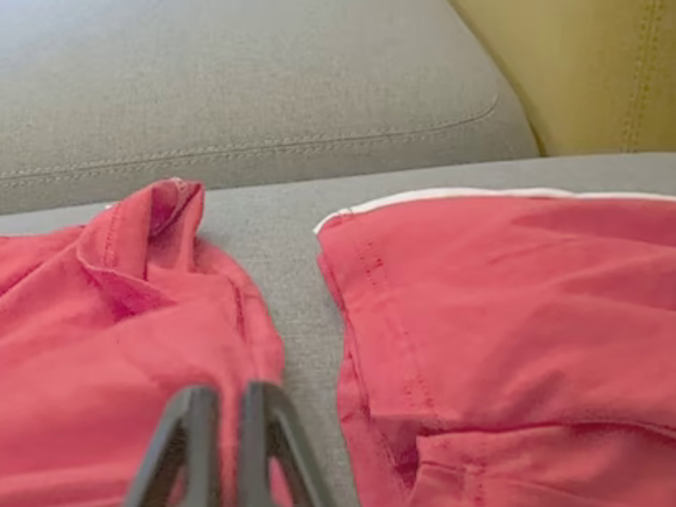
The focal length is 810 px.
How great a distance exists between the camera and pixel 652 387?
22.0cm

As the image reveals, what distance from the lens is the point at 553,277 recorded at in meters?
0.257

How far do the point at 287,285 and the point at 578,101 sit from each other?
346mm

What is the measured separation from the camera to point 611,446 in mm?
221

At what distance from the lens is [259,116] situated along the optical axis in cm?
58.5

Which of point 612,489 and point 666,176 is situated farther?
point 666,176

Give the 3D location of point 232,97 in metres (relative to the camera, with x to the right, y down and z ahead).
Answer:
(-0.078, -0.113, 0.599)

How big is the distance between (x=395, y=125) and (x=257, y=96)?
10.1 cm

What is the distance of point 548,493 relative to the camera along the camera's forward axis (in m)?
0.214

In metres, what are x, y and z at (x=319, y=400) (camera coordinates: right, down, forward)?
(-0.006, 0.048, 0.265)

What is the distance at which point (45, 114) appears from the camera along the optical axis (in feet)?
1.958

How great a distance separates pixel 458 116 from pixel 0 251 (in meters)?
0.366

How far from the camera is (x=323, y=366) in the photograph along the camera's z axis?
28.2cm

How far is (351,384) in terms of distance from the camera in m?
0.266

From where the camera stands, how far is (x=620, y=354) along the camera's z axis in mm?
229

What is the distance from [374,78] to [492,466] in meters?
0.441

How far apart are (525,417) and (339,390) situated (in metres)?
0.063

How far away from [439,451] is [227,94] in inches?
17.03

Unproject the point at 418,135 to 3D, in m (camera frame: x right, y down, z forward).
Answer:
(0.053, -0.080, 0.586)
